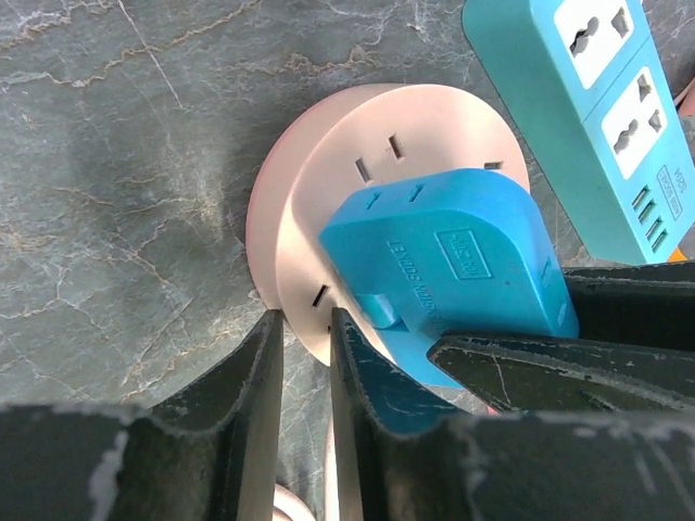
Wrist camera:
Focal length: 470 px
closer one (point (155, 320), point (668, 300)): point (668, 300)
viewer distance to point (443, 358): 12.5 centimetres
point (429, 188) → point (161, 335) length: 10.0 centimetres
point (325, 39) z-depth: 15.7 centimetres
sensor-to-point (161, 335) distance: 15.2 centimetres
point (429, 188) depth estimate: 10.9 centimetres
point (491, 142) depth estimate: 15.8 centimetres
